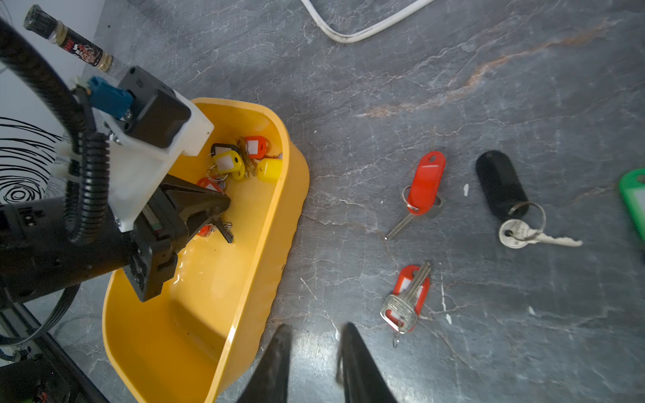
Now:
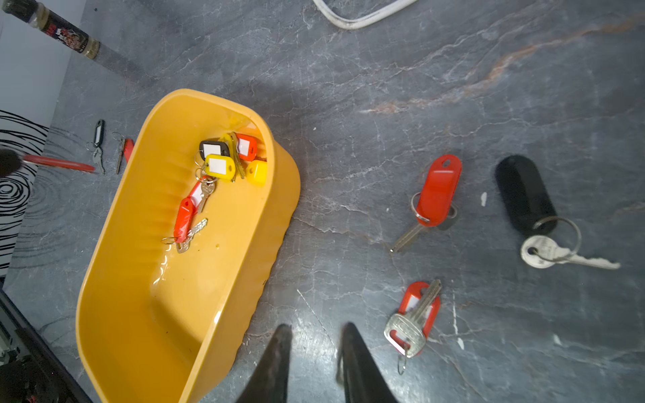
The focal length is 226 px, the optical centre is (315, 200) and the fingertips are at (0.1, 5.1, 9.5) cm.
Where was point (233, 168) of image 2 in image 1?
[244, 167]
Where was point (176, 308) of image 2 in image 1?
[195, 307]
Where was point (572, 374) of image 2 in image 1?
[545, 340]
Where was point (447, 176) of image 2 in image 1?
[433, 170]
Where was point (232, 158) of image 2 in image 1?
[242, 158]
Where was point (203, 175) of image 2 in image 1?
[213, 175]
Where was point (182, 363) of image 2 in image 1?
[207, 360]
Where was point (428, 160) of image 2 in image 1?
[417, 156]
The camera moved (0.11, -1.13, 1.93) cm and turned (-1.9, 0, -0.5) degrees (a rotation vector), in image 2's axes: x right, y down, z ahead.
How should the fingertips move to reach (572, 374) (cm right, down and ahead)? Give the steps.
Same point in image 1: (545, 340)
Lens distortion: small
With the camera's turn undone = (545, 340) rotated by (1.9, 0, 0.5) degrees = (539, 332)
Disparity in y = 332 − 374 = -42 px
Pixels from centre = 332 − 200 = 132 px
Depth = (focal length × move down − pixels from centre × move ahead) ÷ disparity = (226 × (-1.13) − 132 × 1.93) ÷ (-42) = (-255.38 − 254.76) ÷ (-42) = -510.14 ÷ (-42) = 12.1 cm
Right of the camera ≈ 13.8 cm
Down from the camera ≈ 8.7 cm
Offset = (right, down, depth) − fingertips = (13.8, 8.7, 12.1) − (0.1, 5.1, 9.5) = (13.7, 3.6, 2.6) cm
Between the fingers? no
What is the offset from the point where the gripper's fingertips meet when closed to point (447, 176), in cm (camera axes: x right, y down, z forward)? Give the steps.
Same point in image 1: (433, 170)
Lens distortion: small
With the camera's turn undone = (433, 170) rotated by (1.9, 0, 0.5) degrees = (434, 163)
Disparity in x = 434 − 447 = -13 px
Pixels from centre = 434 − 315 = 119 px
Depth = (focal length × move right − pixels from centre × move ahead) ÷ disparity = (226 × 0.11 − 119 × 1.93) ÷ (-13) = (24.86 − 229.67) ÷ (-13) = -204.81 ÷ (-13) = 15.8 cm
Right of the camera = (x − centre x) × depth ÷ focal length = (447 − 315) × 15.8 ÷ 226 = 9.2 cm
Down from the camera = (y − centre y) × depth ÷ focal length = (176 − 200) × 15.8 ÷ 226 = -1.7 cm
Offset = (right, down, depth) − fingertips = (9.2, -1.7, 15.8) − (0.1, 5.1, 9.5) = (9.1, -6.8, 6.3) cm
Between the fingers? no
